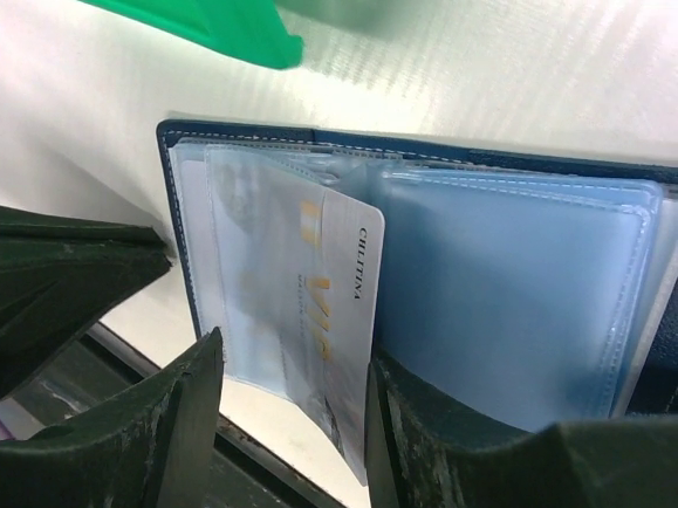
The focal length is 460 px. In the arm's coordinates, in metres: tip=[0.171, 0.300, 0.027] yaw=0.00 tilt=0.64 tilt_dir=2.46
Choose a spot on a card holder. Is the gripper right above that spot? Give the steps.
Card holder: at (531, 266)
Spot straight below the gripper: (293, 338)
Offset right in the image ≈ 0.064 m
Offset up in the image ≈ 0.039 m
Image right, in the arm's axes = (cos(yaw), sin(yaw)) = (cos(0.00), sin(0.00)) = (1.000, 0.000)
Image up, in the arm's axes = (-sin(yaw), cos(yaw)) = (0.000, 1.000)
Move = offset right × image right + offset up × image up = 0.064 × (1.000, 0.000) + 0.039 × (0.000, 1.000) = (0.064, 0.039) m
New position = tip + move = (0.171, 0.300) + (0.064, 0.039) = (0.235, 0.339) m
Length of the move = √(0.064² + 0.039²) = 0.075 m
Lined up (within 0.02 m)? 0.075 ≥ 0.02, so no
